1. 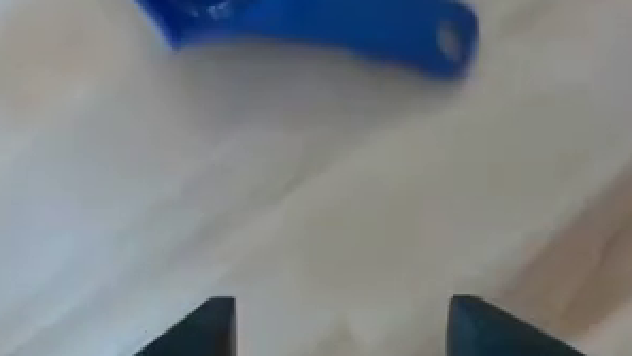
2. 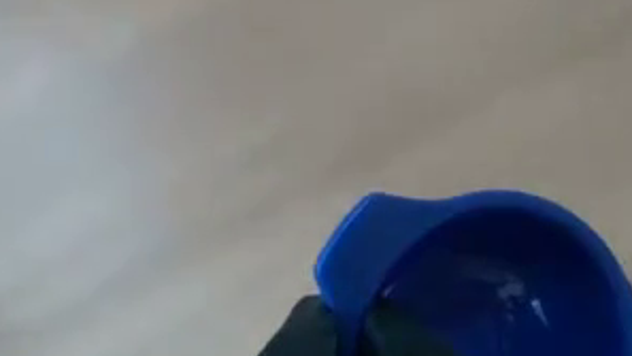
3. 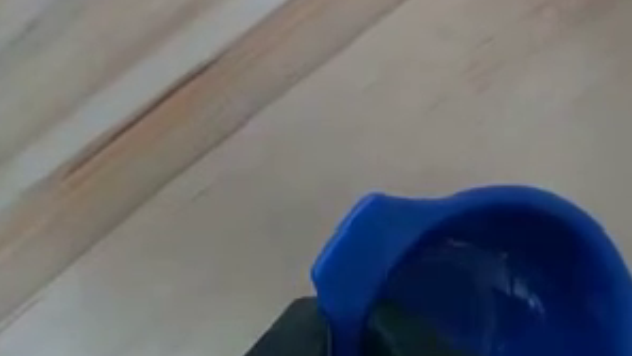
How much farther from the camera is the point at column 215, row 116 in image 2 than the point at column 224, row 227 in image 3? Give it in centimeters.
8.8 centimetres

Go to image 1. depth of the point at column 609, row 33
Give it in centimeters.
roughly 26.2 centimetres

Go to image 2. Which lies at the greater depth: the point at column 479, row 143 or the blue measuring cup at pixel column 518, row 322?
the point at column 479, row 143

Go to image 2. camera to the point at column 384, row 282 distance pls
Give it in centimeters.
roughly 10.2 centimetres

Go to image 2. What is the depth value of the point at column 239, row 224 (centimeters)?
roughly 21.4 centimetres

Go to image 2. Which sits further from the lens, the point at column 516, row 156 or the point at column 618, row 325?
the point at column 516, row 156

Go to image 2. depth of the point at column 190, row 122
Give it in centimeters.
roughly 20.7 centimetres

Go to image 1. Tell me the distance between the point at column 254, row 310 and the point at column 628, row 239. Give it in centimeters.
roughly 14.2 centimetres

